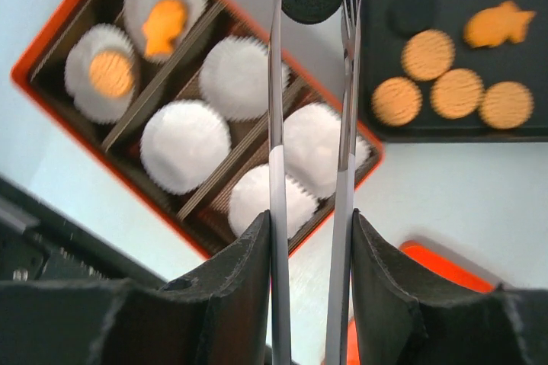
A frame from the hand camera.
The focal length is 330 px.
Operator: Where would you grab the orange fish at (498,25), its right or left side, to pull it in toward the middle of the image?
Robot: Left
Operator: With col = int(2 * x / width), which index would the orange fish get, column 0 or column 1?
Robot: Column 1
